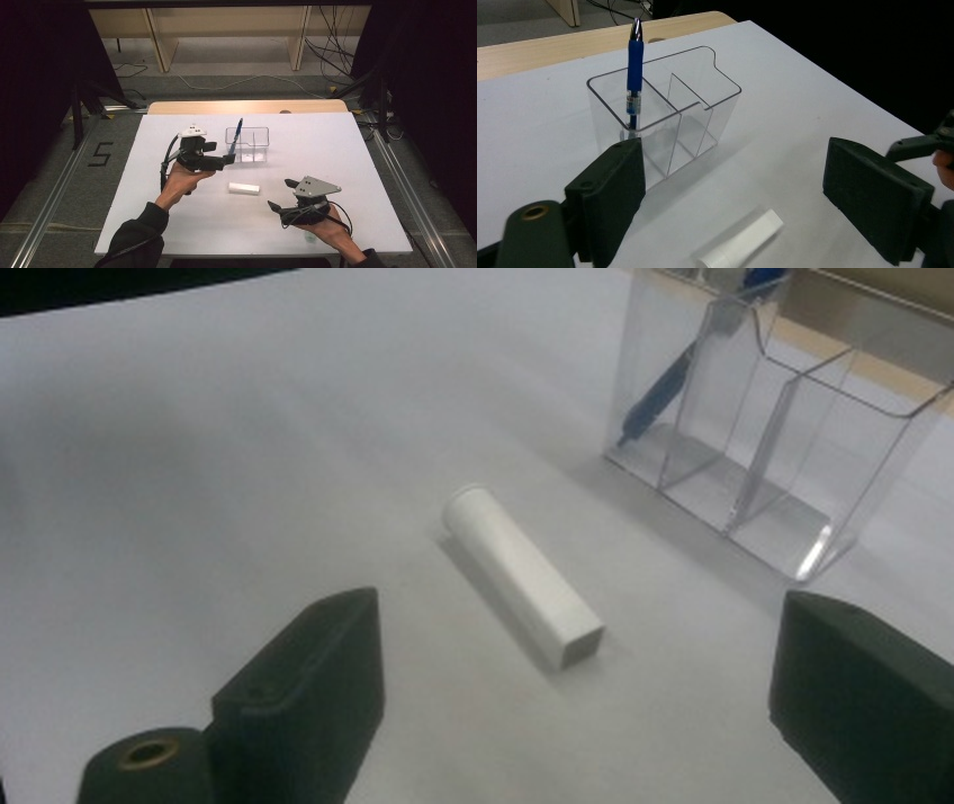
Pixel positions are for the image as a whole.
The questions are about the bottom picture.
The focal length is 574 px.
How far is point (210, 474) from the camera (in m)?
0.28
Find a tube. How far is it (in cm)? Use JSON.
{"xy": [522, 574], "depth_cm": 22.1}
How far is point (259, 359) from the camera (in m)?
0.36
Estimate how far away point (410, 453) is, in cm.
30.6
